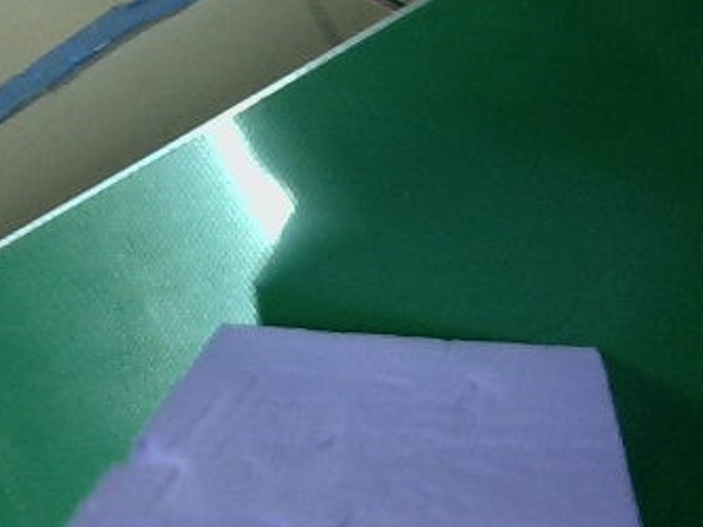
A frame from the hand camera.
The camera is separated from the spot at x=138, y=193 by 16 centimeters.
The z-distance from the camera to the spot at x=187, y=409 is 13 centimeters.
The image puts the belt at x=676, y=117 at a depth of 13 centimeters.
